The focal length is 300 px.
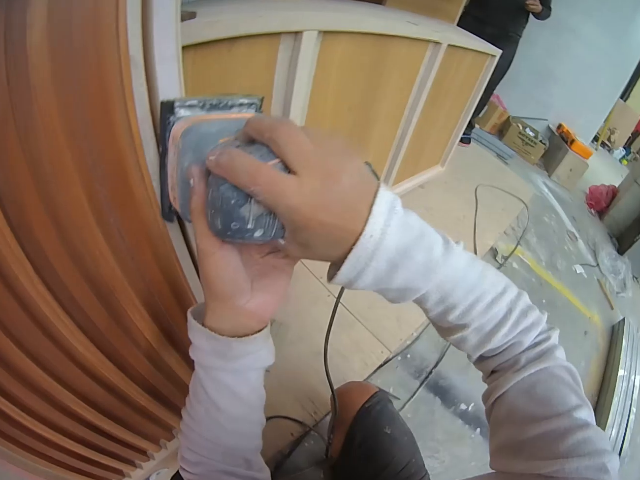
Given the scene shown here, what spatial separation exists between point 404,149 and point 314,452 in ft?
2.870

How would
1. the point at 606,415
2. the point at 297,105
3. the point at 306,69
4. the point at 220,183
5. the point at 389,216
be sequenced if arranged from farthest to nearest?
the point at 606,415 > the point at 297,105 > the point at 306,69 > the point at 389,216 > the point at 220,183

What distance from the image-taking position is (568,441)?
0.130 m

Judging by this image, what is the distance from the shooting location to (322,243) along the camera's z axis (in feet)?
0.713

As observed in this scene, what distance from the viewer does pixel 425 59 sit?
600mm

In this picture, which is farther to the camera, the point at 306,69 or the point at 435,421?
the point at 435,421

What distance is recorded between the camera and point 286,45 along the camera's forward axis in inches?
14.87

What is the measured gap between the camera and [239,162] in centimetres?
16.6

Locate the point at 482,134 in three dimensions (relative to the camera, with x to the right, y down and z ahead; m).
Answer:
(1.114, -0.768, 1.828)

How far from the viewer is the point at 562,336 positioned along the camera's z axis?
0.955 metres

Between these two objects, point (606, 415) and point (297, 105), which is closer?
point (297, 105)

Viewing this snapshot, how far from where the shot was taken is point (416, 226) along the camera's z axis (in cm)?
22.5

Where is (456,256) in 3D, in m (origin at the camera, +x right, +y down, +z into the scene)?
(0.112, 0.013, 0.233)

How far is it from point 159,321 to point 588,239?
2.242 metres

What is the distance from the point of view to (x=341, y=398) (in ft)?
1.535

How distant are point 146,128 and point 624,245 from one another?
2.521 meters

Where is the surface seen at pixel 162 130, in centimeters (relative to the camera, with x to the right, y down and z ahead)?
(-13.3, -9.1, 21.6)

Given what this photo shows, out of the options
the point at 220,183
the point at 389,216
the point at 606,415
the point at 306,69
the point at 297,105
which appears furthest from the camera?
the point at 606,415

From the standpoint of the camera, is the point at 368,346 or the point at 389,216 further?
the point at 368,346

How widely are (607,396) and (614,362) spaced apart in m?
0.220

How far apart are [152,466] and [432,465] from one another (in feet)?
2.297

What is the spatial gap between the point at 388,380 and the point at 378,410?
1.238 feet

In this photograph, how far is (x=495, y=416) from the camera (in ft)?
0.704
